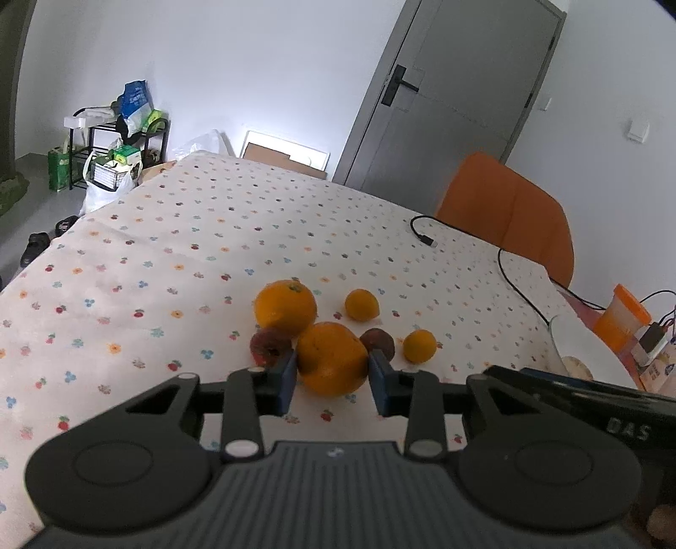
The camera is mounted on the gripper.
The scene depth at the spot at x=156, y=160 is 4.9 ft.
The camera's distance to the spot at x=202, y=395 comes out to 0.3 ft.
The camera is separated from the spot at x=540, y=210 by 2.4 ft.
